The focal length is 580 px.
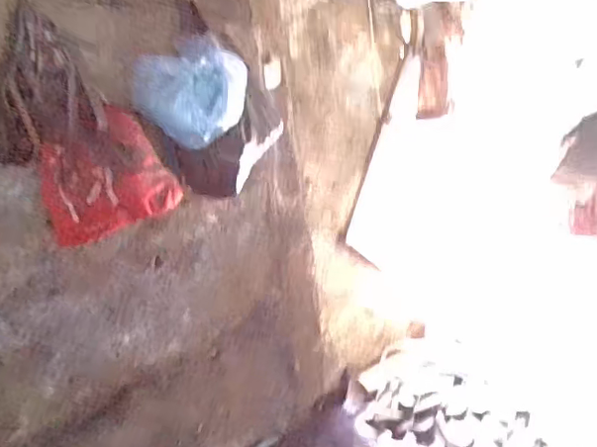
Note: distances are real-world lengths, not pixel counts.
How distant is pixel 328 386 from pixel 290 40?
138.2 cm

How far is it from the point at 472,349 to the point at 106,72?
1792mm

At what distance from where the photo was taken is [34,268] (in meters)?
1.595

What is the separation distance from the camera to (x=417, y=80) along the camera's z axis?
2.416 metres

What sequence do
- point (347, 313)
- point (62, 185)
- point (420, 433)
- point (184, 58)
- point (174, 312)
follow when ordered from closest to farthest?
1. point (62, 185)
2. point (184, 58)
3. point (174, 312)
4. point (420, 433)
5. point (347, 313)

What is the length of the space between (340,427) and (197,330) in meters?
0.687

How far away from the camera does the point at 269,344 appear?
2209mm

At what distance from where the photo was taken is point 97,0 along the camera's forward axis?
5.085 feet

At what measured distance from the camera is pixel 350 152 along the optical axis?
2.288m

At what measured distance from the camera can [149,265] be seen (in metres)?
1.823

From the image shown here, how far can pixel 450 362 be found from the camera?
242.7 cm

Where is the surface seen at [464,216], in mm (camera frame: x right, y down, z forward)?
(748, -33, 2587)

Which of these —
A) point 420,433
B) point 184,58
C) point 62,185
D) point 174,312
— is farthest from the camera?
point 420,433

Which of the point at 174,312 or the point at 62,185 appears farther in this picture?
the point at 174,312

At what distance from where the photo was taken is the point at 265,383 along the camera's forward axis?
2.236 m

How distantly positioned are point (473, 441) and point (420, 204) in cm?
99.2

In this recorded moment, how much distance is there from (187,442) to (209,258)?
28.22 inches

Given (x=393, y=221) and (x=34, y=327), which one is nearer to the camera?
(x=34, y=327)

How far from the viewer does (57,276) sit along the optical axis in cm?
163.5

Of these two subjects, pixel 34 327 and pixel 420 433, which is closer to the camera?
pixel 34 327

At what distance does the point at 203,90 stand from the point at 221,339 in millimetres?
954

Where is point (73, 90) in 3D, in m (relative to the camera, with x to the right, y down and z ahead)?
(-0.516, -0.306, 1.323)

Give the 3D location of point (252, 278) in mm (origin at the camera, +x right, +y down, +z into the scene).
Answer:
(-166, 201, 2105)
